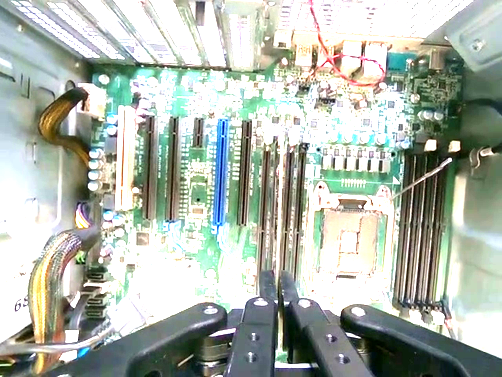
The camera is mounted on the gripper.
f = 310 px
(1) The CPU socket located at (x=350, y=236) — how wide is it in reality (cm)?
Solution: 7.7
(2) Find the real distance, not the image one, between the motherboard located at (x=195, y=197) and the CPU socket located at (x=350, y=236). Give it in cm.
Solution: 14.0
